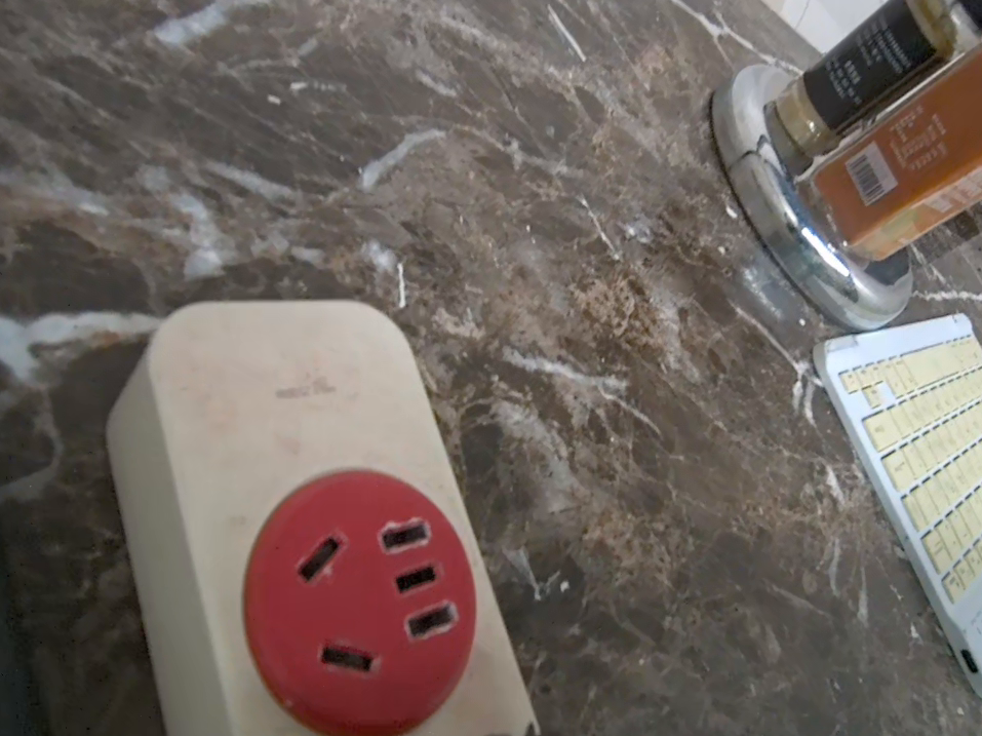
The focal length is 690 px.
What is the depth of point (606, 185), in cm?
25.7
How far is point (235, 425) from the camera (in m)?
0.102
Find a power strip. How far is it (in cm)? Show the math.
Location: (276, 394)
Edge pixels: (156, 680), (498, 607)
Span in pixels = √((498 − 156)² + (680 − 607)²) = 350 px
True span ≈ 5.2 cm
Depth = focal length × true span / span in pixels = 690 × 5.2 / 350 = 10.3 cm
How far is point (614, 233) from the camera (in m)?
0.245
